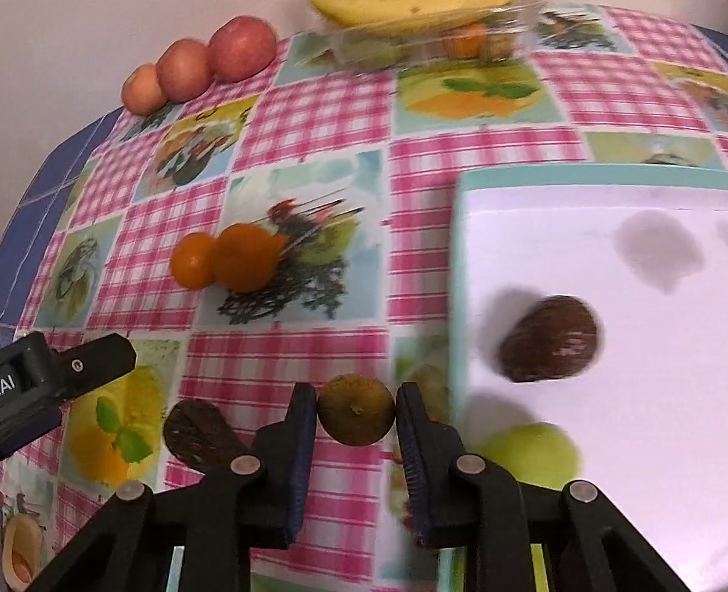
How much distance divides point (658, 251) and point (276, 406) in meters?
0.214

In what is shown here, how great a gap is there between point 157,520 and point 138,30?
56.8cm

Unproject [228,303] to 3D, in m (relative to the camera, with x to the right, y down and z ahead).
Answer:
(-0.081, 0.004, 0.215)

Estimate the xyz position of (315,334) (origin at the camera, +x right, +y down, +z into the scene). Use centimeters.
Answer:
(-2.5, 1.9, 19.1)

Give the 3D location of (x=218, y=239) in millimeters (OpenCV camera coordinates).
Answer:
(-81, -32, 198)

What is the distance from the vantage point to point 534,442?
0.110 metres

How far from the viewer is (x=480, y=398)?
15.2 centimetres

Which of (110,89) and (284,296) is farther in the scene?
(110,89)

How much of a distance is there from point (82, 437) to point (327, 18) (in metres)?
0.366

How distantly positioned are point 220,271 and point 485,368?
0.144m

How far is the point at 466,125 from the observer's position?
219 mm

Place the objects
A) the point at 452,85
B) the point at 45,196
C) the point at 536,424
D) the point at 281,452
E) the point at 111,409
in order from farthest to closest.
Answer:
the point at 45,196 > the point at 452,85 > the point at 111,409 > the point at 536,424 > the point at 281,452

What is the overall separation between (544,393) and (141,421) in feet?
0.730

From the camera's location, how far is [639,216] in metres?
0.163

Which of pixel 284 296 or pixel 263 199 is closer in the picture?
pixel 284 296

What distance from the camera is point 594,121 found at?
0.193m

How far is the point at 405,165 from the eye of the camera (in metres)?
0.220

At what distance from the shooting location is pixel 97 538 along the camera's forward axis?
4.8 centimetres

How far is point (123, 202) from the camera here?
0.991ft

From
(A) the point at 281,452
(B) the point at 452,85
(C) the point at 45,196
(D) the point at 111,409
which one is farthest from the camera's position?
(C) the point at 45,196

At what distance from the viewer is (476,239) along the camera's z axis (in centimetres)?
18.5

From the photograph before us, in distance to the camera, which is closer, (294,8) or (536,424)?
(536,424)

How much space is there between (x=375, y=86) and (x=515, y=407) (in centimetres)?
25.3
